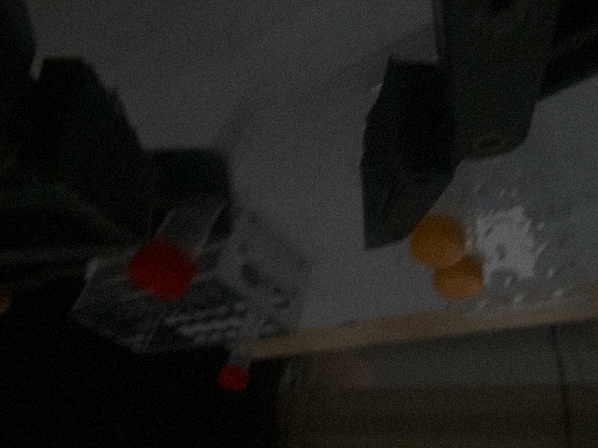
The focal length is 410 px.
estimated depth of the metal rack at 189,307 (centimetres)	35.5
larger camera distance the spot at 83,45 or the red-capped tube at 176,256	spot at 83,45
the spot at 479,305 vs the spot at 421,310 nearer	spot at 479,305
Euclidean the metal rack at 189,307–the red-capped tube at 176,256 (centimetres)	23.3
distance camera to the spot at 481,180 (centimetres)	19.0
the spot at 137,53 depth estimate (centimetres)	25.4
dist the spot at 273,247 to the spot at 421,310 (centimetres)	20.9
